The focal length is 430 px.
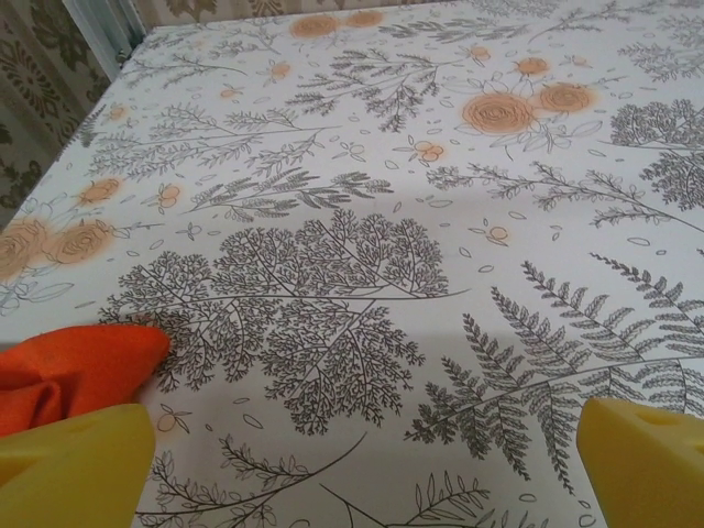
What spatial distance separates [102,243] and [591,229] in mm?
238

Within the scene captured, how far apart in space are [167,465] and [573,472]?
13.6cm

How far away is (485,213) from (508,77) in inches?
4.74

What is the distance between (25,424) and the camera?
0.426 feet

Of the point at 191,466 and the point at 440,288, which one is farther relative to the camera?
the point at 440,288

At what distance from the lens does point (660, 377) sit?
0.488 feet

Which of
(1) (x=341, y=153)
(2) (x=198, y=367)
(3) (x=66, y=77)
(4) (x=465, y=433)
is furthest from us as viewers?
(3) (x=66, y=77)

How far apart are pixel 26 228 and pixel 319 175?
0.16m

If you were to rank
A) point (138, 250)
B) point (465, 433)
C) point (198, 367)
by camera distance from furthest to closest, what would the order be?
1. point (138, 250)
2. point (198, 367)
3. point (465, 433)

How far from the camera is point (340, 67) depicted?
0.983 feet

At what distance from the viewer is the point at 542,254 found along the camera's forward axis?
18.5 centimetres

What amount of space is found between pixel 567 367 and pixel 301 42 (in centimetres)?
29.7

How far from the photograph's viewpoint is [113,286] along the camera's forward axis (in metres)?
0.20

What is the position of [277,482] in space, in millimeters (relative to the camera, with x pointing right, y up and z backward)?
(-26, -73, -142)

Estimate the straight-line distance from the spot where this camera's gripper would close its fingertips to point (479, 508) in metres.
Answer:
0.07

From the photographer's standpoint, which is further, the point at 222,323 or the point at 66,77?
the point at 66,77

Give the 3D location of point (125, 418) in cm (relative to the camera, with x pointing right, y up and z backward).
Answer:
(-4.7, -3.1, -8.6)

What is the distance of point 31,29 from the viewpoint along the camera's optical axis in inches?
13.33

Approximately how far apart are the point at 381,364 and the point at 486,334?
0.04 meters

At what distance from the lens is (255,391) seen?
0.16m

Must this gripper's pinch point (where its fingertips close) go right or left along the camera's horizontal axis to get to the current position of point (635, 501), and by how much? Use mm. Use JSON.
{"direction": "right", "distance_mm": 48}

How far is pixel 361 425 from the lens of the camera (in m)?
0.15

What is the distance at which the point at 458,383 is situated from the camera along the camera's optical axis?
15.6 cm

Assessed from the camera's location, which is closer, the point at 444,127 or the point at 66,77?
the point at 444,127

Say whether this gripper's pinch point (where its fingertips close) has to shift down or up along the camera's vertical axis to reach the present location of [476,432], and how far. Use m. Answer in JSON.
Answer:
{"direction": "down", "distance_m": 0.023}

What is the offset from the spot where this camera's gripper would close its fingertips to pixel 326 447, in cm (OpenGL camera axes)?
(-1.2, -2.9, -5.4)

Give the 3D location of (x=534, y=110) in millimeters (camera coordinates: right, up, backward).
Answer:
(103, 89, -246)
